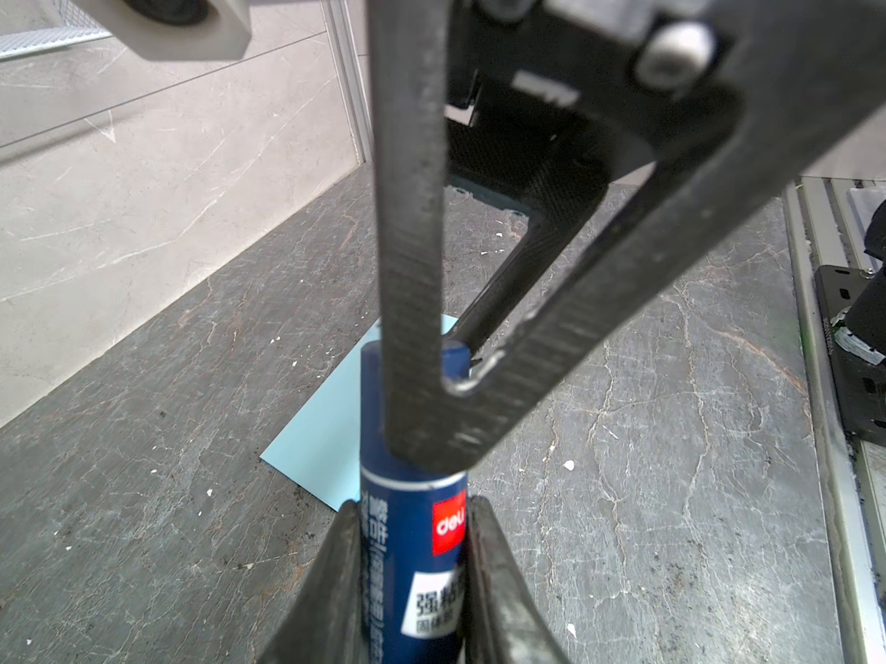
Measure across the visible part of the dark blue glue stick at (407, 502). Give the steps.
Physical span ≈ 2.2 cm
Opposite edges: (357, 502), (467, 504)
Span in pixels = sqrt((467 - 357)^2 + (504 - 502)^2) = 110 px
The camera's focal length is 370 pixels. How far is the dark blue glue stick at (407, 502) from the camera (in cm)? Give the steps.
Depth = focal length * physical span / span in pixels = 370 * 2.2 / 110 = 7.4 cm
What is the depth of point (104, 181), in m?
0.471
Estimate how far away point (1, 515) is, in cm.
33.7
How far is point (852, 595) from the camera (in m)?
0.214
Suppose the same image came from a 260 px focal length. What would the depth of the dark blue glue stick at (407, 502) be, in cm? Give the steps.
Depth = focal length * physical span / span in pixels = 260 * 2.2 / 110 = 5.2 cm
